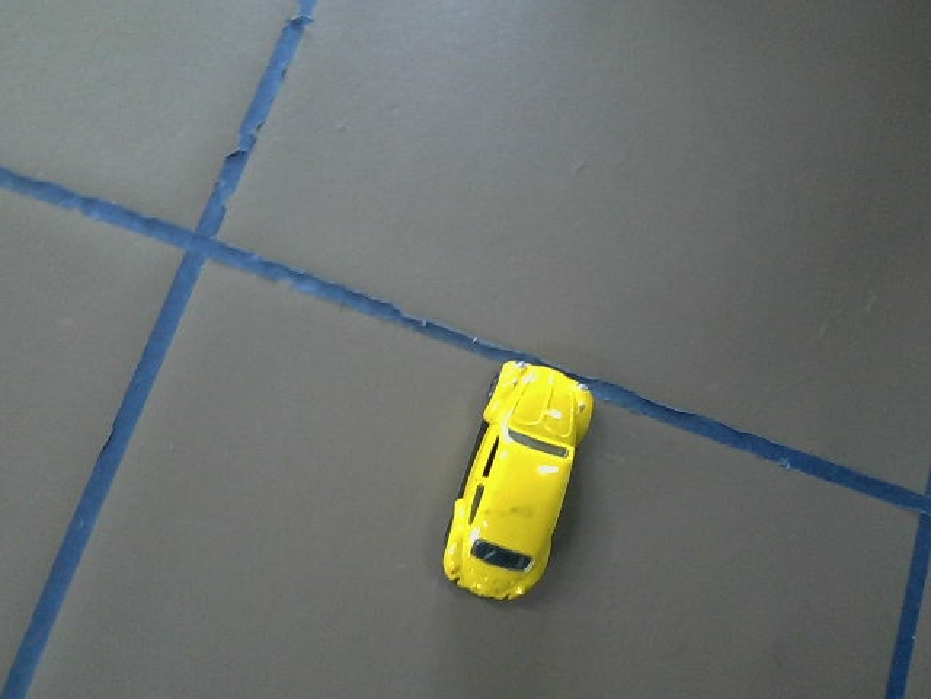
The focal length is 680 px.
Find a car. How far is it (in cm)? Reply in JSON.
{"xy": [538, 411], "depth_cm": 30.8}
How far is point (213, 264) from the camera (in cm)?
32.5
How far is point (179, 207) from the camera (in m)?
0.327
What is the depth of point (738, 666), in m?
0.326
